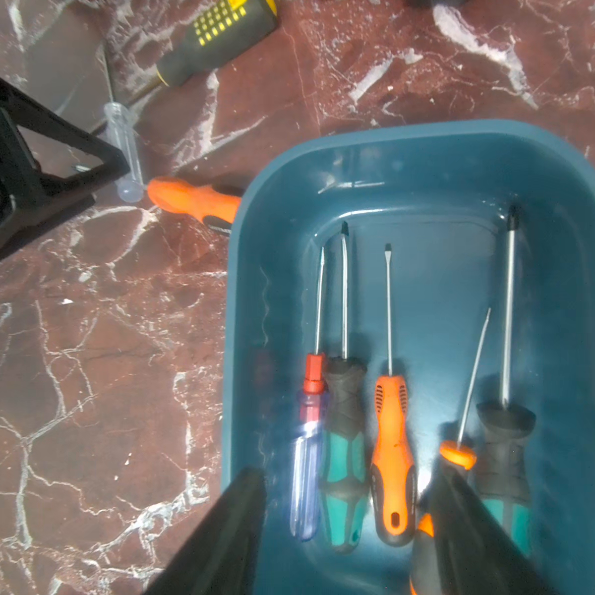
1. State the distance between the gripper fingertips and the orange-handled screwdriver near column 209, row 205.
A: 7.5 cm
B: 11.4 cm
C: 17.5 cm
C
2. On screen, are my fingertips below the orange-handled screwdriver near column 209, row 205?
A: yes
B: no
A
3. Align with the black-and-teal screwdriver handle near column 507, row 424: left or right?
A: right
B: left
A
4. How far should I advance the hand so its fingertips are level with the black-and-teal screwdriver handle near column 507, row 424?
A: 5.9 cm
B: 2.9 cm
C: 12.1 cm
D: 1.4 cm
A
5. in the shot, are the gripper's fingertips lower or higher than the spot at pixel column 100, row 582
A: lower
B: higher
B
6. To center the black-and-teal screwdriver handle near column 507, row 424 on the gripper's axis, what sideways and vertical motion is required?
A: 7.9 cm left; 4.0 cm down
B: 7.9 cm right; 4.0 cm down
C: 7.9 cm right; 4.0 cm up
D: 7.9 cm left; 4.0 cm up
B
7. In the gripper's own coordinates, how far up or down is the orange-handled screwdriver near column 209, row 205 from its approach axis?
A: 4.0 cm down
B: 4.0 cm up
B
